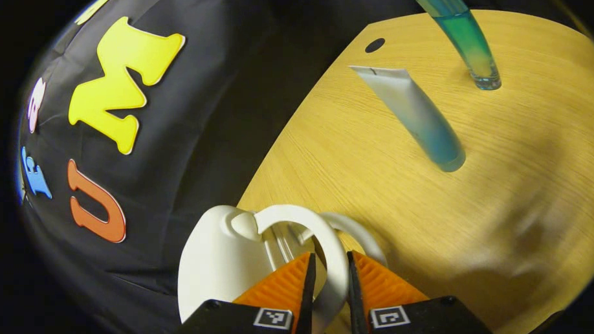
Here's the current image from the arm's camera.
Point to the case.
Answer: I can't find the case in this picture.
How far is the blue-green bottle at (461, 33) to pixel (160, 157)?
Answer: It comes to 24.0 inches.
Estimate the distance that separates pixel (176, 160) and the white-and-blue tube at (415, 118).
Answer: Around 20.9 inches, point to point.
